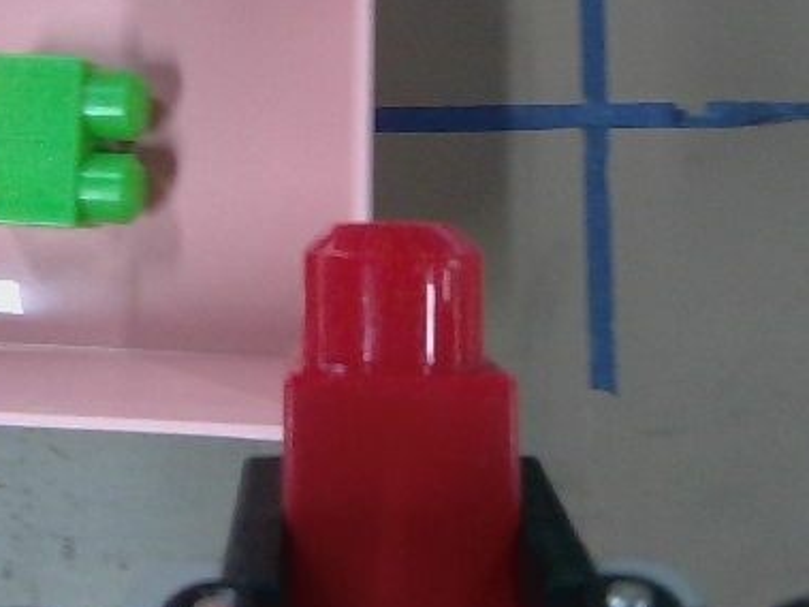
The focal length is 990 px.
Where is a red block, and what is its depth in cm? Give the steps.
Position in the image: (402, 417)
Endpoints: (287, 447), (515, 447)
Size in pixels = 515 - 287 = 228 px
True size ≈ 3.1 cm
Depth = focal length * true size / size in pixels = 990 * 3.1 / 228 = 13.5 cm
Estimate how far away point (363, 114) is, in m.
0.288
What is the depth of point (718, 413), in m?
0.371
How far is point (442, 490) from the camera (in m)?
0.132
